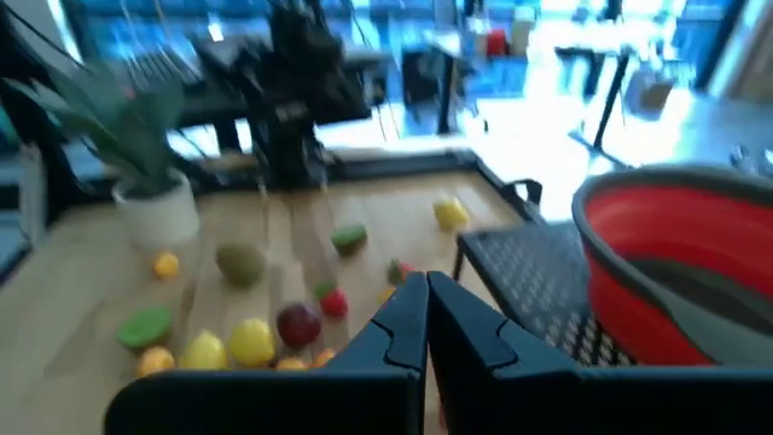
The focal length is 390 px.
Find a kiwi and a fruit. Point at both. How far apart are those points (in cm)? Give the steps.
Kiwi: pixel (143, 331), depth ≈ 38.9 cm
Fruit: pixel (250, 342), depth ≈ 38.2 cm
Offset across the image ≈ 11.1 cm
Depth offset = 38.9 - 38.2 = 0.7 cm
Straight-line distance = √(offset across the image² + depth offset²) = √(11.1² + 0.7²) = 11.1 cm
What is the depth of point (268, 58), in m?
0.576
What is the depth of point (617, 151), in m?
3.090
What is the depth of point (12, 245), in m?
0.549
